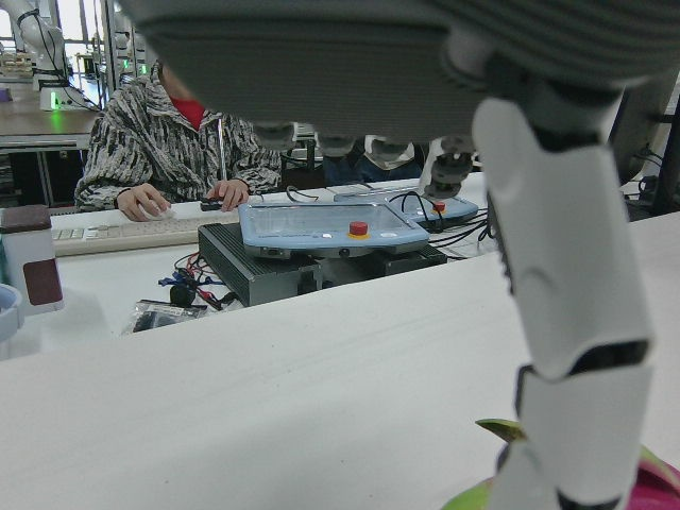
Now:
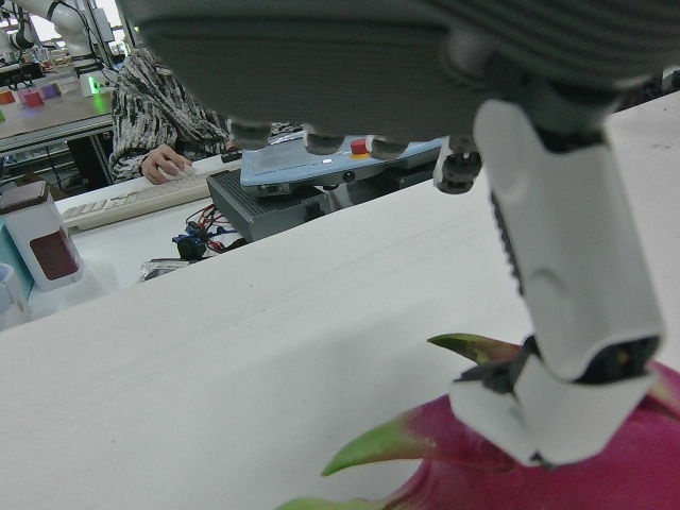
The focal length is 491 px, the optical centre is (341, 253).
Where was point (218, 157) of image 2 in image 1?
[197, 204]
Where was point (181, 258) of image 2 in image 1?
[171, 303]
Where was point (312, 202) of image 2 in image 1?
[308, 270]
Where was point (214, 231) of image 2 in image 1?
[202, 280]
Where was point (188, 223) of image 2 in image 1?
[178, 269]
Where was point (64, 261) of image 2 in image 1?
[51, 289]
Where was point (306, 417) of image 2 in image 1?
[349, 476]
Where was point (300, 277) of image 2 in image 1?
[318, 345]
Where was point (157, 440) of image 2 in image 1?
[212, 486]
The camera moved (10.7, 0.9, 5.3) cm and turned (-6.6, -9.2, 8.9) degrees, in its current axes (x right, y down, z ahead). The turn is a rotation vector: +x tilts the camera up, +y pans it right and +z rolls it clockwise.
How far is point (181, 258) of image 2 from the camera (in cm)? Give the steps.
Same point in image 1: (171, 303)
Lens distortion: small
With the camera's turn undone = (171, 303) rotated by (6.6, 9.2, -8.9) degrees = (261, 264)
Parallax in x = 261 - 181 = 80 px
Pixels from centre = 261 - 341 = -80 px
Depth = (focal length * move right - pixels from centre * move ahead) / parallax = (491 * 10.7 - (-80) * 5.3) / 80 = (5253.7 - (-424)) / 80 = 5677.7 / 80 = 71.0 cm
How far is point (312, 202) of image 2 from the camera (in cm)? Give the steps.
Same point in image 1: (308, 270)
Lens distortion: small
With the camera's turn undone = (308, 270) rotated by (6.6, 9.2, -8.9) degrees = (385, 212)
Parallax in x = 385 - 312 = 73 px
Pixels from centre = 385 - 341 = 44 px
Depth = (focal length * move right - pixels from centre * move ahead) / parallax = (491 * 10.7 - 44 * 5.3) / 73 = (5253.7 - 233.2) / 73 = 5020.5 / 73 = 68.8 cm
